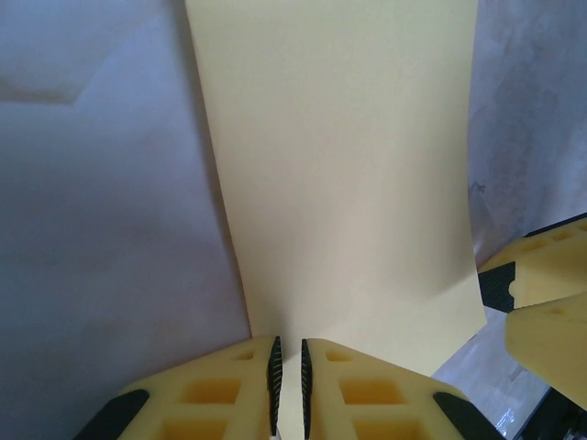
how far away is the spot at pixel column 371, row 118 from the camera in this shot
(Unit: inches) Answer: The image puts the spot at pixel column 371, row 118 at a depth of 3.8 inches.
What is the distance between the camera and the spot at pixel column 91, row 241? (Unit: inches) Answer: The image puts the spot at pixel column 91, row 241 at a depth of 2.4 inches.
is the spot at pixel column 215, row 180 closer than 2 inches to the camera
(yes/no) Answer: no
I need to know if the spot at pixel column 360, row 152 is closer than 2 inches to the camera. (yes/no) Answer: no
At what distance from the camera does the spot at pixel column 171, row 147 appear? (Unit: inches) Answer: The distance from the camera to the spot at pixel column 171, row 147 is 2.6 inches.
Can you tell how far the spot at pixel column 171, row 308 is from the camera? (Unit: inches) Answer: The image puts the spot at pixel column 171, row 308 at a depth of 2.9 inches.
Distance of the spot at pixel column 472, row 299 from the lens? (Unit: inches) Answer: The distance from the camera to the spot at pixel column 472, row 299 is 6.4 inches.
